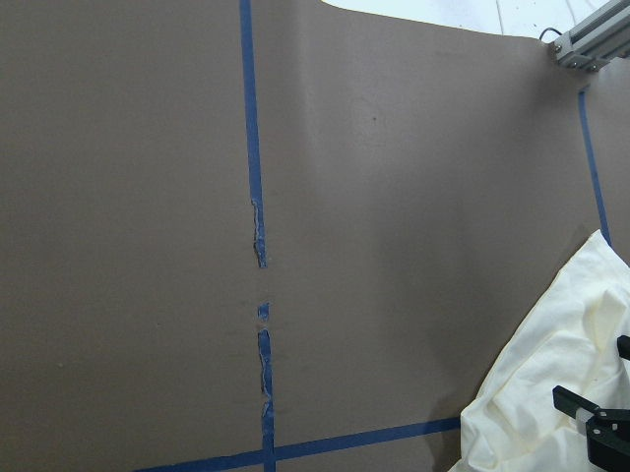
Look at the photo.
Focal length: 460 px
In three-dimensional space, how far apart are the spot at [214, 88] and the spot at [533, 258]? 13.9 inches
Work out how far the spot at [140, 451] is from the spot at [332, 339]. 6.4 inches
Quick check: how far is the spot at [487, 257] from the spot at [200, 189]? 11.1 inches
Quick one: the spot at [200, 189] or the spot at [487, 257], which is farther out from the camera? the spot at [487, 257]
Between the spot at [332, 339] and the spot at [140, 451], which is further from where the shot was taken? the spot at [332, 339]
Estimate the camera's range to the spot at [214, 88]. 15.5 inches
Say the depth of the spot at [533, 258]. 18.5 inches
